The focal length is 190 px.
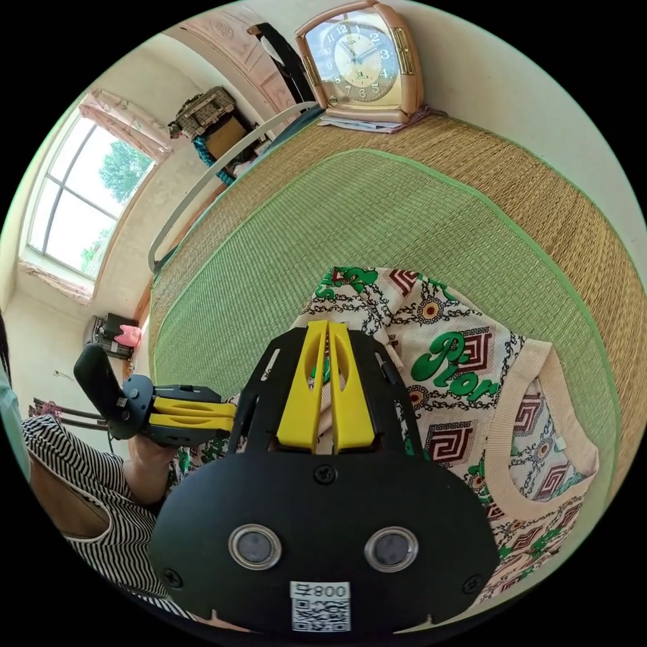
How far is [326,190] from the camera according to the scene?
0.28m

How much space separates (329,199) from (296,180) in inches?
5.22

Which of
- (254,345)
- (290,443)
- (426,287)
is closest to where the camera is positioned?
(290,443)

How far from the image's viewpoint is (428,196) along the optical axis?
201 millimetres

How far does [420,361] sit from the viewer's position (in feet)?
0.56

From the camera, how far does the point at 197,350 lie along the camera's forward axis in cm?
32.4

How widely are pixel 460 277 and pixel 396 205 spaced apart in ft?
0.44

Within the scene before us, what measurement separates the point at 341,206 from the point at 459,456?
347mm

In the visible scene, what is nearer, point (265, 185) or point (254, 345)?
point (254, 345)

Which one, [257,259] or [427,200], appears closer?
[427,200]

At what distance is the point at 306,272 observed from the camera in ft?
0.82

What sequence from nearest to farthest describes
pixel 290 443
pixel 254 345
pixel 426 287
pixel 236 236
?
pixel 290 443 < pixel 426 287 < pixel 254 345 < pixel 236 236

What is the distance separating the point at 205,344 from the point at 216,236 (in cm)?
29.2

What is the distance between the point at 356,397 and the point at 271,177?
0.54 meters

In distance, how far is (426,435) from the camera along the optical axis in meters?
0.14

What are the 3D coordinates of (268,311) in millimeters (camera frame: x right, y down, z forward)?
(-84, -25, 263)

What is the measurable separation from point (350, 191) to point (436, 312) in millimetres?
235

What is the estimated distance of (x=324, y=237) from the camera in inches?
9.99

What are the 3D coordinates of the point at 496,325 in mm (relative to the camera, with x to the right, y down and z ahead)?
(164, -3, 140)

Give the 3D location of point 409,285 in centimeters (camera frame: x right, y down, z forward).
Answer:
(8.7, -4.5, 18.6)

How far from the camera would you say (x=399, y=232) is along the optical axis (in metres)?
0.21

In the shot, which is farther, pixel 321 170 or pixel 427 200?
pixel 321 170

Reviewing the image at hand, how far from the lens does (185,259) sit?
0.47 m
